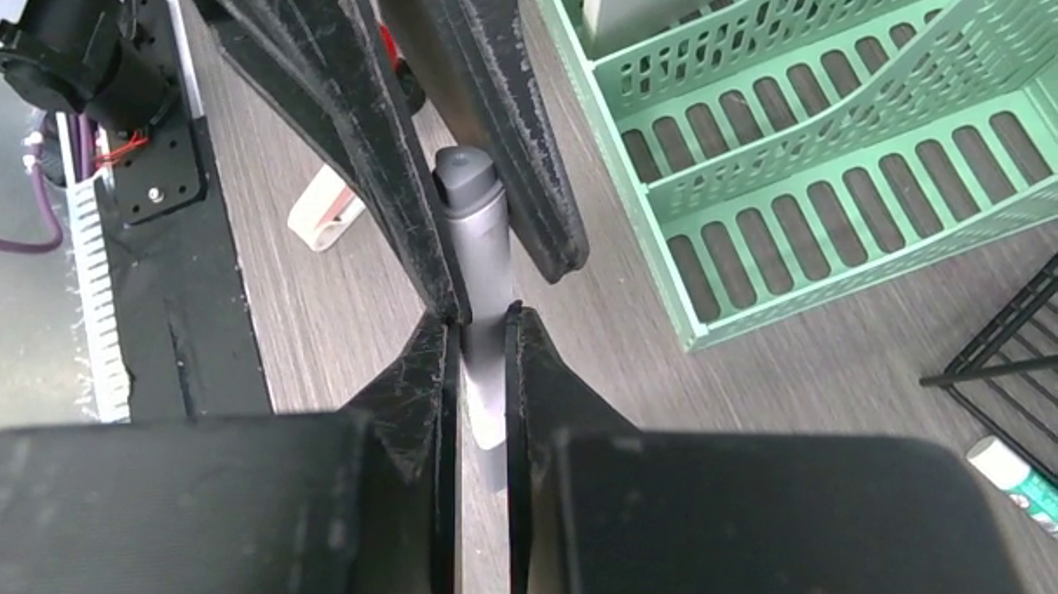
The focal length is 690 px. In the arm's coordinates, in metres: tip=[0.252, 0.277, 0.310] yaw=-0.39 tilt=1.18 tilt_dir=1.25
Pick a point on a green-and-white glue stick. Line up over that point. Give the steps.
Green-and-white glue stick: pixel (1010, 472)
Going straight down, the gripper lands at: (490, 323)
Offset right in the image ≈ 0.046 m
Offset up in the image ≈ -0.029 m
Image right, in the arm's axes = (cos(yaw), sin(yaw)) = (cos(-0.39), sin(-0.39)) = (0.925, -0.380)
Image up, in the arm's axes = (-sin(yaw), cos(yaw)) = (0.380, 0.925)
Move = offset right × image right + offset up × image up = 0.046 × (0.925, -0.380) + (-0.029) × (0.380, 0.925) = (0.032, -0.044) m
Target = tip + move = (0.252, 0.277) + (0.032, -0.044) = (0.284, 0.233) m
Length of the move = √(0.032² + (-0.044)²) = 0.054 m
Lined up to begin with (within 0.02 m)? 0.054 ≥ 0.02, so no
